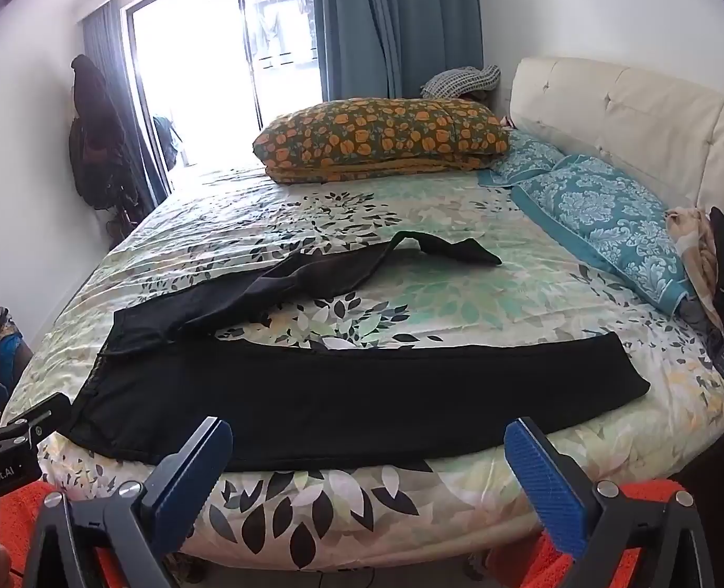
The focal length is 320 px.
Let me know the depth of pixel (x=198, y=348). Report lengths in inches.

Around 18.4 in.

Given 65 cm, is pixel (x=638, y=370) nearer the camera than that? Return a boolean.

True

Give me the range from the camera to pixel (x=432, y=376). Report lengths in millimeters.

Around 407 mm.

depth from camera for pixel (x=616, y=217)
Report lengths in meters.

Around 0.563 m.

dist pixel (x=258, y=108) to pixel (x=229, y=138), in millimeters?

Around 633 mm.

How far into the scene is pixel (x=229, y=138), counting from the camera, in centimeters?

Around 282.1 cm.

